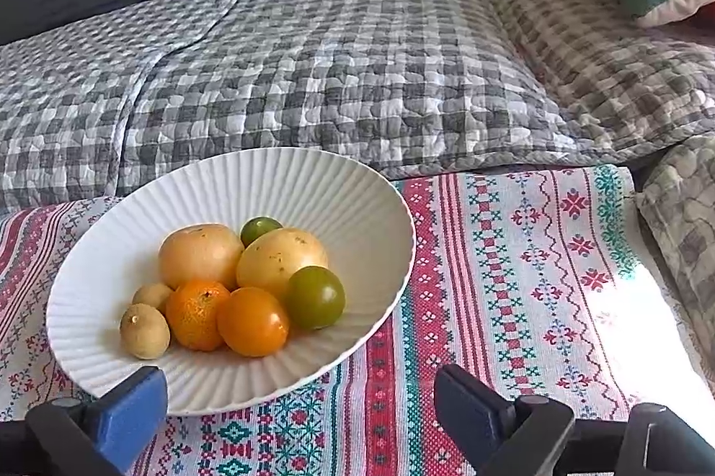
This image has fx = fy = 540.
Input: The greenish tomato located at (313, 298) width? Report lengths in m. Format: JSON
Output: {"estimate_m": 0.028}
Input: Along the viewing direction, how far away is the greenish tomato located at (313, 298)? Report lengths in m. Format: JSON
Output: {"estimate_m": 0.247}
